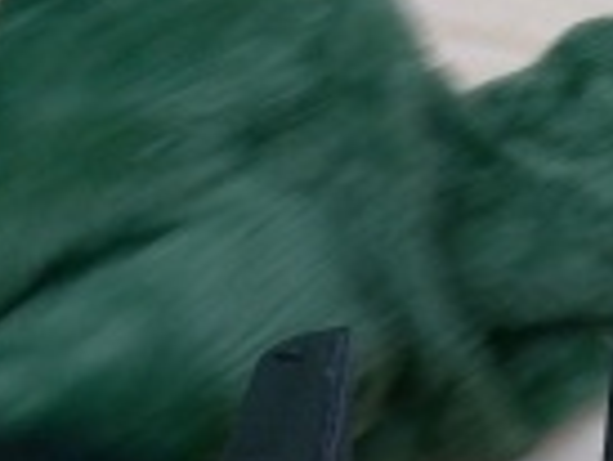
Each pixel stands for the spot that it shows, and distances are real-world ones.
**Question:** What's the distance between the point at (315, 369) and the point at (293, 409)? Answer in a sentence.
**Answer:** I get 0.8 cm.

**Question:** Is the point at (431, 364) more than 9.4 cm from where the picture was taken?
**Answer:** Yes

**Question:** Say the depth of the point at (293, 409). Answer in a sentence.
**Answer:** The depth is 8.4 cm.

